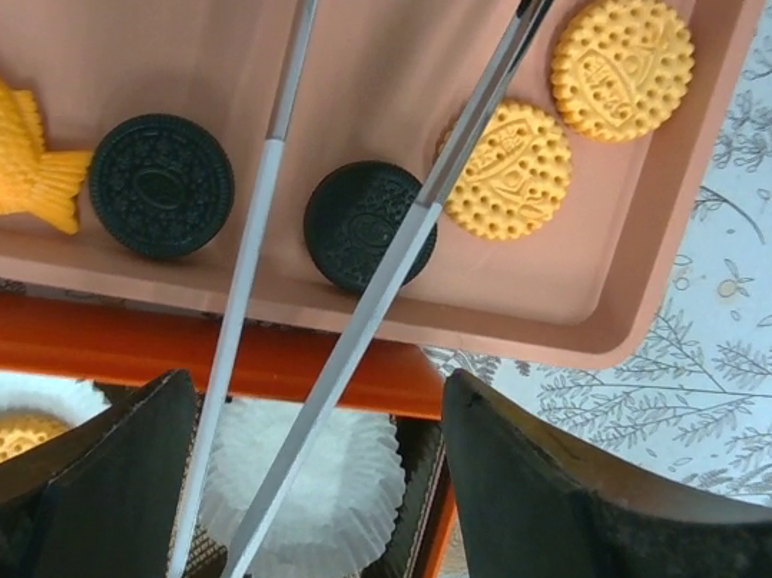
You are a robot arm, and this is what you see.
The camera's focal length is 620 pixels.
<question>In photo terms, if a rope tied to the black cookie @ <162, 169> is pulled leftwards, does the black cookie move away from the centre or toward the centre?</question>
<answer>away from the centre</answer>
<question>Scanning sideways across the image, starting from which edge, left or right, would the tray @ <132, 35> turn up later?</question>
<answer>right</answer>
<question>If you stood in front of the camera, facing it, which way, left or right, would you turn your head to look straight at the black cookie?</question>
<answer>right</answer>
